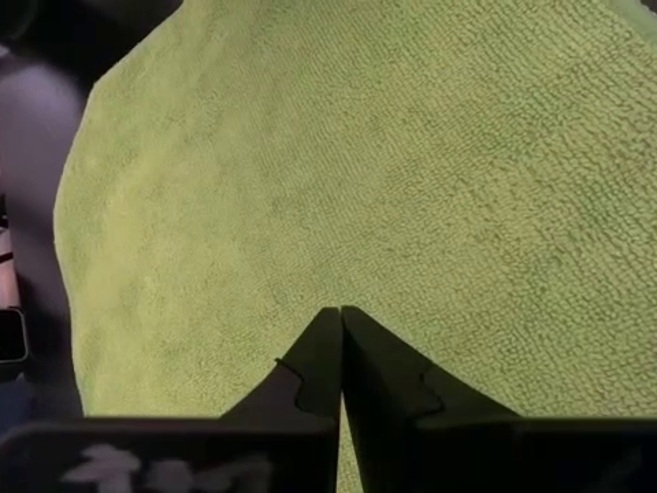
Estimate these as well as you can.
Query: Depth to the spot at (407,225), please.
Result: around 16.5 cm
Query: Depth to the spot at (620,169), please.
Result: around 13.3 cm
Query: Depth to the spot at (342,469), please.
Result: around 15.9 cm
